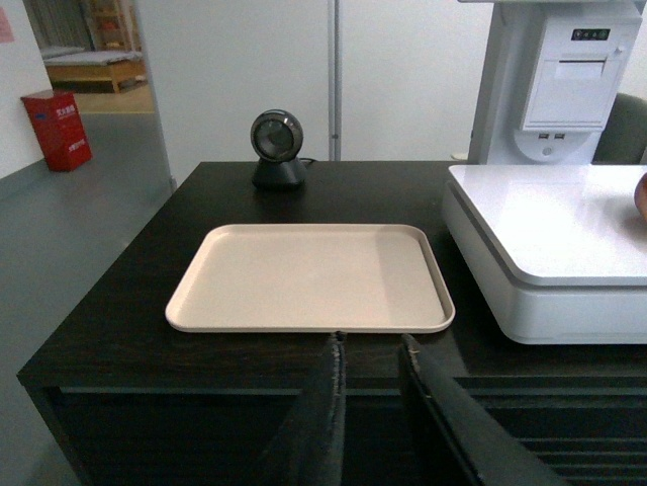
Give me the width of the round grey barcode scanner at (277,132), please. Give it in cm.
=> 8.0 centimeters
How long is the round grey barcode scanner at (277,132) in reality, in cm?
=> 13.6 centimeters
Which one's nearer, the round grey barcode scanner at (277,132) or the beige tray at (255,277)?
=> the beige tray
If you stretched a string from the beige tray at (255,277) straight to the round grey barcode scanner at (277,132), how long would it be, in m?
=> 0.313 meters
